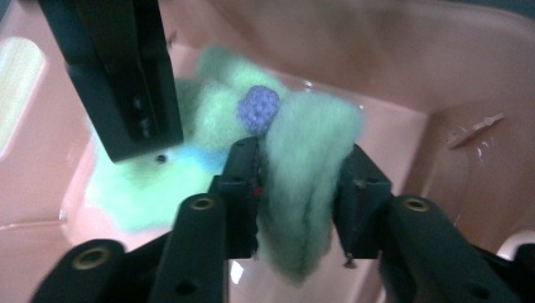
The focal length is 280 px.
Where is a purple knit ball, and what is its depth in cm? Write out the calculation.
Pixel: (259, 107)
Edges: (246, 128), (268, 88)
Span in pixels = sqrt((268 - 246)^2 + (128 - 88)^2) = 46 px
Real span ≈ 1.5 cm
Depth = focal length * real span / span in pixels = 280 * 1.5 / 46 = 9.1 cm
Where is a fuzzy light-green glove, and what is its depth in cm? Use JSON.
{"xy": [303, 157], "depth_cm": 8.3}
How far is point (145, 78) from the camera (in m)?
0.065
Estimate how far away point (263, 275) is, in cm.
15.4
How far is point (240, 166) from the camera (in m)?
0.079
